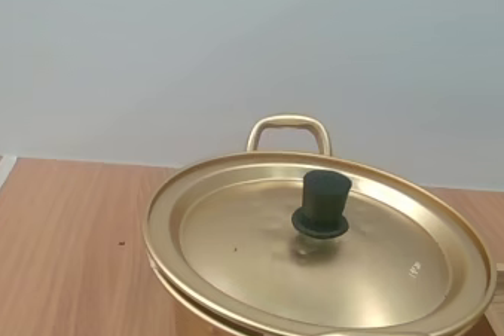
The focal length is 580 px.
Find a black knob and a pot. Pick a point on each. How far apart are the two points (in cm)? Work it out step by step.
Black knob: pixel (323, 202), depth ≈ 27.1 cm
Pot: pixel (320, 287), depth ≈ 25.4 cm
Offset in the image plane ≈ 3.9 cm
Depth offset = 27.1 − 25.4 = 1.7 cm
Straight-line distance = √(offset in the image plane² + depth offset²) = √(3.9² + 1.7²) = 4.3 cm
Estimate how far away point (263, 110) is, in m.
0.464
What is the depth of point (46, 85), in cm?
44.8
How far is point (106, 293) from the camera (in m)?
0.348
